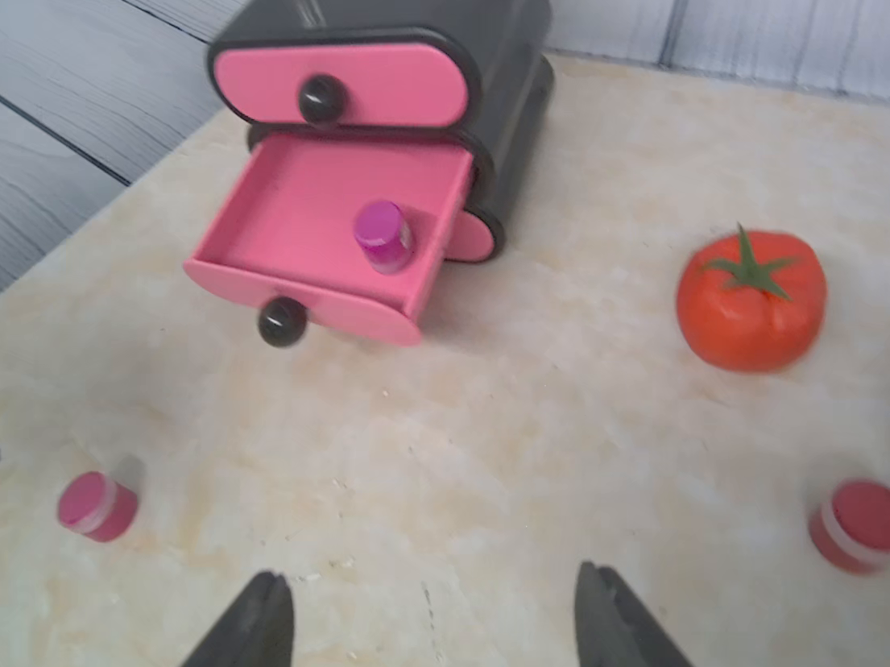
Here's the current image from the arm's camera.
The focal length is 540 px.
Question: Estimate the distance from the fingertips to the magenta can seen at [384, 240].
Answer: 233 mm.

Question: Give me the side offset to the round black knob seen at [282, 316], measured from the fingertips.
Answer: Left by 93 mm.

Question: Estimate how much forward motion is left before the fingertips come level with the round black knob seen at [282, 316].
Answer: 211 mm.

